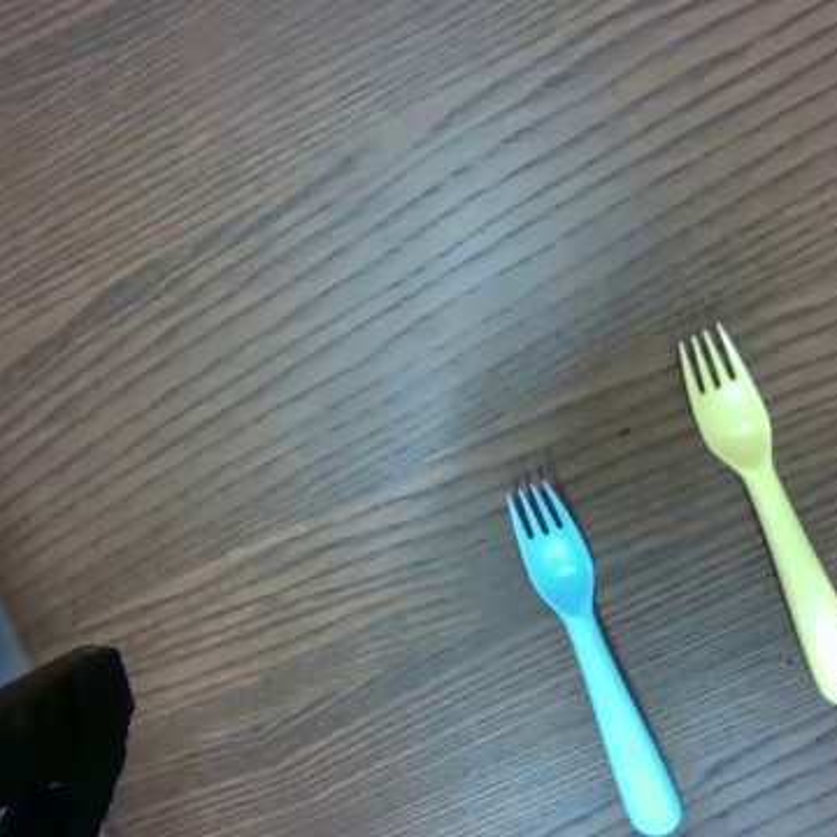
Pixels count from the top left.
Prompt: how far in front of the tool tip is the fork at (552, 542), along the approach
Reply in plain English.
Response: Around 17.6 cm forward.

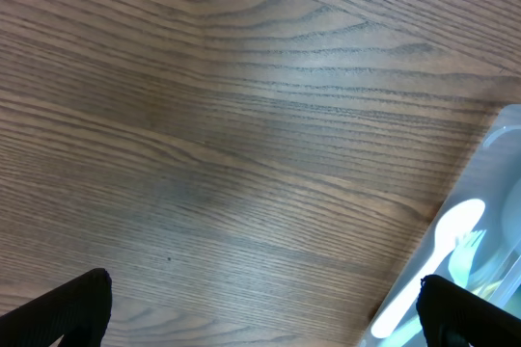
Prompt: how far in front of the tool tip is the container at (518, 174), along the approach
Reply in plain English.
Response: Around 17.1 cm forward.

